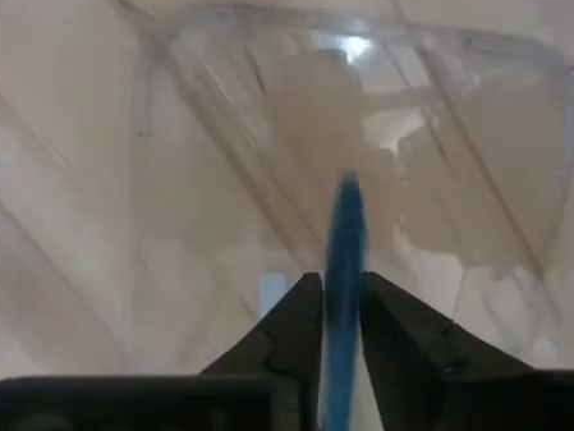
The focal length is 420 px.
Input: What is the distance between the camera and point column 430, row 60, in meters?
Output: 0.130
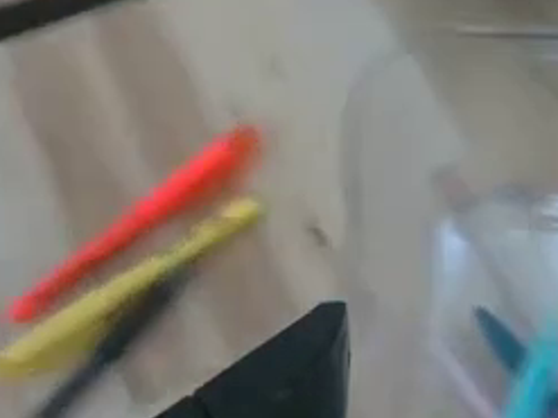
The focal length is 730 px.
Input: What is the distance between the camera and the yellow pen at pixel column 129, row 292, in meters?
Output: 0.332
